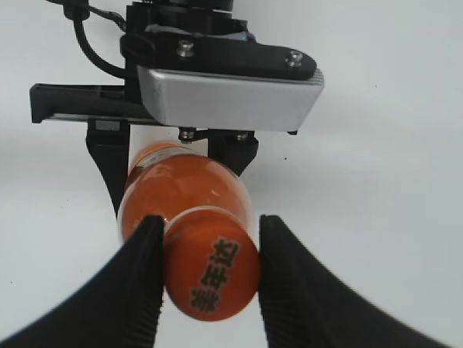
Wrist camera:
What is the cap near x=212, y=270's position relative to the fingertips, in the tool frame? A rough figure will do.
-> Left 0.00 m, down 0.00 m and back 0.01 m
